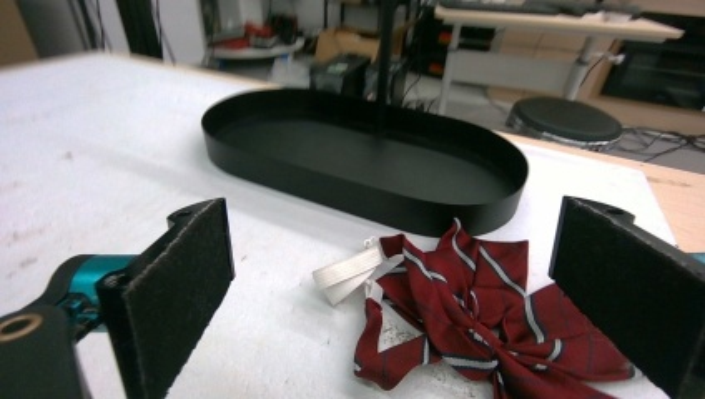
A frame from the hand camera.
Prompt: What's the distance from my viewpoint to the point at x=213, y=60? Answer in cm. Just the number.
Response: 266.6

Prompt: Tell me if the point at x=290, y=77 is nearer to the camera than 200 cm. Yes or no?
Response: No

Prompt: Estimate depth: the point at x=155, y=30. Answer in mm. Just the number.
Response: 1268

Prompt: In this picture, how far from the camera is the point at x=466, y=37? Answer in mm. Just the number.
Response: 2330

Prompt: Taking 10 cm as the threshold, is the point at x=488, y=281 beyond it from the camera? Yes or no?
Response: Yes

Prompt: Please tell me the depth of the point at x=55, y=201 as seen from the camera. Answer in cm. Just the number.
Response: 26.6

